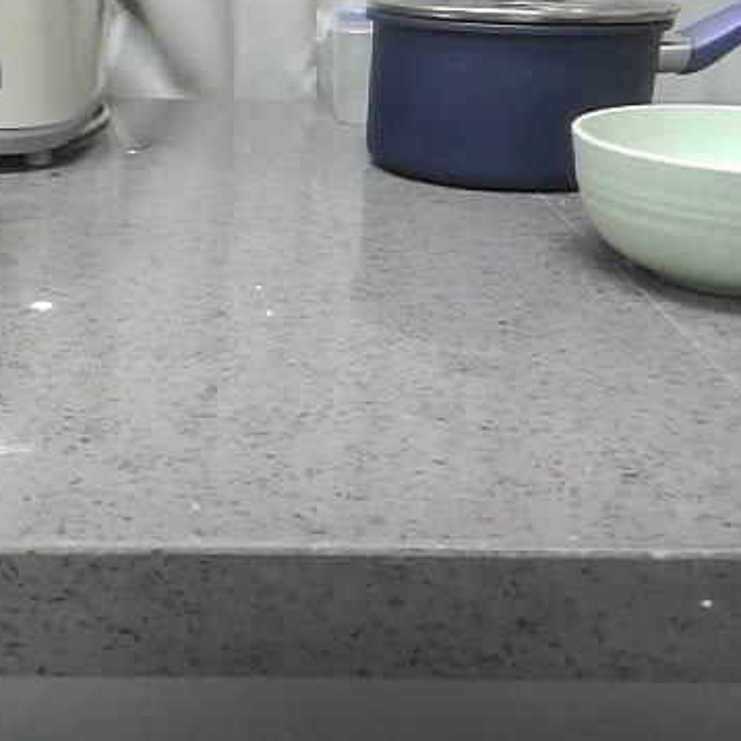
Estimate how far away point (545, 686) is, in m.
0.285
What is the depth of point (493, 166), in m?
0.538
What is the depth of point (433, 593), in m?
0.248
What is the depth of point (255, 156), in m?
0.841
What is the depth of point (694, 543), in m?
0.244
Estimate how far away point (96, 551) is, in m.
0.245
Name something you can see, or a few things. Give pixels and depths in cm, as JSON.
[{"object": "green bowl", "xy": [721, 199], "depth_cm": 35.5}, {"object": "dark blue saucepan", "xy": [460, 106], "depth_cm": 53.3}]
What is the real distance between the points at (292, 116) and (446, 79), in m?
0.312
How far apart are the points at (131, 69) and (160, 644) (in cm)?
71.9
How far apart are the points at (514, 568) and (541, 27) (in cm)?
35.4
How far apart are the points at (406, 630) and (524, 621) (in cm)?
2.9
